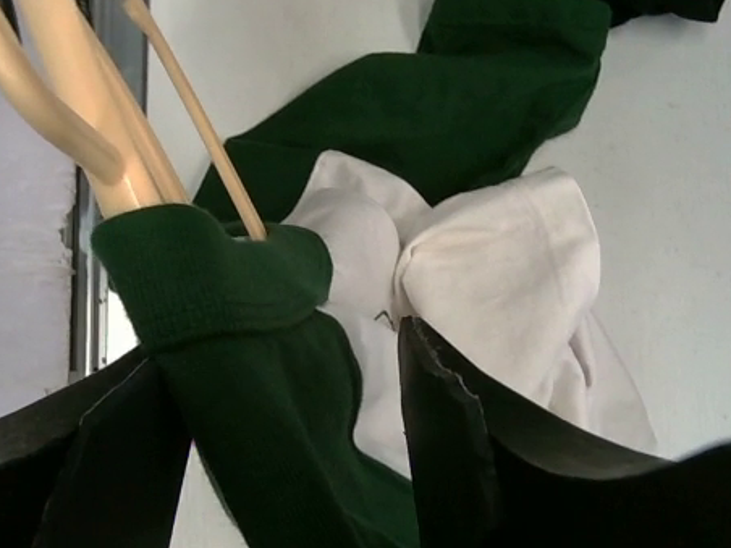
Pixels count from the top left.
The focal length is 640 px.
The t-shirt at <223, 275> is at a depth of 0.114 m.
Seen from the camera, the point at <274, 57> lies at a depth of 0.410 m.
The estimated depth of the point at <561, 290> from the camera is 0.327 m.
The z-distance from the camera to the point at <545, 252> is 0.333 m.
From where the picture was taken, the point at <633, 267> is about 0.419 m away.
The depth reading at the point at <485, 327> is 0.333 m.
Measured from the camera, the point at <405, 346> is 0.138 m away.
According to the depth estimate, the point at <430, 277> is 0.336 m from the camera.
